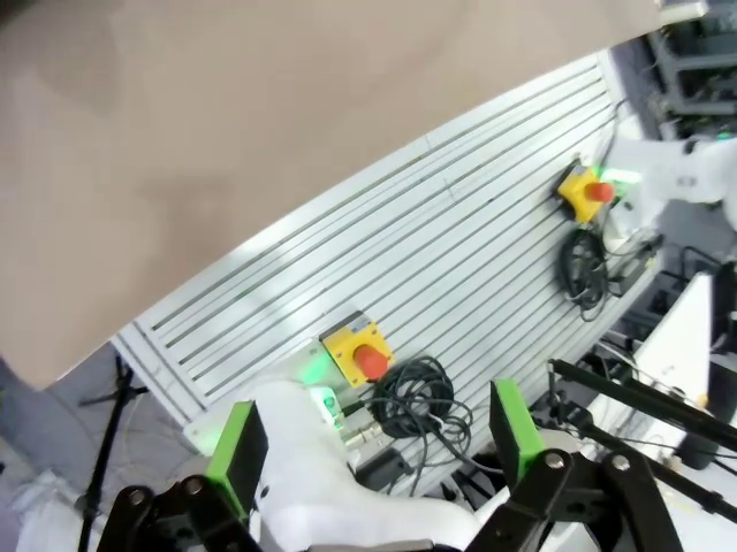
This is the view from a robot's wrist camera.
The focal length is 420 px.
**Question:** Determine whether the point at [476, 163] is located at a distance greater than 100 centimetres from the camera. Return a boolean.
**Answer:** False

**Question:** How much distance lies between the point at [261, 407] and the point at [118, 520], point to point? Roughly is fine. Say it as you would aloud.
**Answer:** Forty-five centimetres

**Question:** What depth would a depth sensor at the camera report for the point at [456, 209]? Roughly is fine. Say it as you would aloud.
**Answer:** Sixty-four centimetres

**Question:** Relative to the camera, is the point at [144, 305] farther off than the point at [409, 399]? Return a boolean.
**Answer:** False

**Question:** What is the Euclidean distance between the point at [409, 399] and the point at [476, 163]? Roughly is fine. Say it as you would aloud.
**Answer:** Thirty-nine centimetres

**Question:** the point at [145, 143] vs the point at [261, 407], which is further away
**Answer:** The point at [261, 407]

**Question:** Checking: how far is the point at [118, 520] from my camera right now? Roughly is fine. Say it as you would aloud.
**Answer:** Nine centimetres

**Question:** Let me check the distance from the point at [145, 143] to the point at [144, 305]. Roughly is fine. Say it as you would aloud.
**Answer:** Sixteen centimetres

